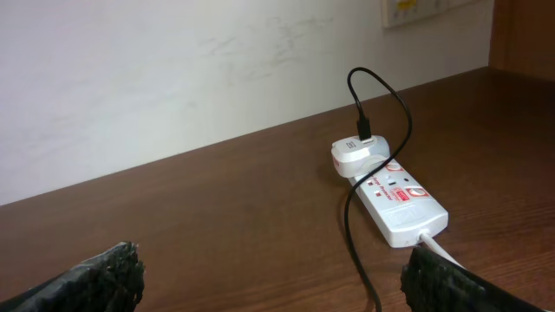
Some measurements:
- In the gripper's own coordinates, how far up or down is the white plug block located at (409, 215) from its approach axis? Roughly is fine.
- 10 centimeters down.
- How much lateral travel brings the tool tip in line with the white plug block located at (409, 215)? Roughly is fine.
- 14 centimeters to the right.
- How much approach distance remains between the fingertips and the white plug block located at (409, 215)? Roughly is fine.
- 16 centimeters.
